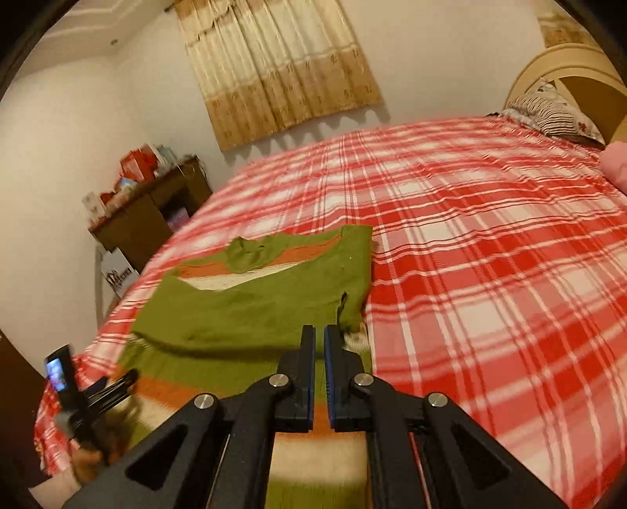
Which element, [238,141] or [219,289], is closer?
[219,289]

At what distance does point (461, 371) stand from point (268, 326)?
0.20 metres

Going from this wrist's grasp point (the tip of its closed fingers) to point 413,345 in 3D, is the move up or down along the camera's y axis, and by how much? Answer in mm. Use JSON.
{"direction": "down", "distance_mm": 35}

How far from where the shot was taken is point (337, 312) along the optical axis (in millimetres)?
244

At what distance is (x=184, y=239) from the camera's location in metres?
0.62

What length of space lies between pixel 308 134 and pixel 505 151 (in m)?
1.70

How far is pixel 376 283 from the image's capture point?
27.8 centimetres

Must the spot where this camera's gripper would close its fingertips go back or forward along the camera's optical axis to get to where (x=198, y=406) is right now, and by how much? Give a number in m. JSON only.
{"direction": "back", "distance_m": 0.066}

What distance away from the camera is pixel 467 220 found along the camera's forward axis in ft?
1.01

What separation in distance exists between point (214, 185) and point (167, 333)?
227.3 centimetres

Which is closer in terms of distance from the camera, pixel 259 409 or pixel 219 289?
pixel 259 409

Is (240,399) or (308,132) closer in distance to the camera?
(240,399)

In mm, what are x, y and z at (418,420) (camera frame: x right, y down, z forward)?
(35, 51, 64)

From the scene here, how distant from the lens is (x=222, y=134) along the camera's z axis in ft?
5.93

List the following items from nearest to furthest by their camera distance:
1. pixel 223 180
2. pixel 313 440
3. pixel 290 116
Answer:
pixel 313 440 < pixel 290 116 < pixel 223 180

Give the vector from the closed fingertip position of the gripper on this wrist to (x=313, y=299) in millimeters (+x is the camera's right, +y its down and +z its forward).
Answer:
(-3, -1, 149)

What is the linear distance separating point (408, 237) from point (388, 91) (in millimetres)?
1872

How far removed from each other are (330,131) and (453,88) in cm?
117.9

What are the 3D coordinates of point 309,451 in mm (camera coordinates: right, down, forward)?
(-4, 142, 147)

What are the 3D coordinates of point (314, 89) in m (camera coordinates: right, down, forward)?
(-0.005, -1.433, 1.517)

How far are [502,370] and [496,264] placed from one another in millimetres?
141

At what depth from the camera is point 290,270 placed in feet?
1.10

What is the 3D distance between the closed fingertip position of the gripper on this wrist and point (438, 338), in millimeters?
136

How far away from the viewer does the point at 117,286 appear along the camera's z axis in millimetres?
1444

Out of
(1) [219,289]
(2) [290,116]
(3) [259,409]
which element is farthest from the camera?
(2) [290,116]

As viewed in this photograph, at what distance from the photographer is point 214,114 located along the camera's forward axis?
1.68 meters

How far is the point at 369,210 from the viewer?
0.42 m
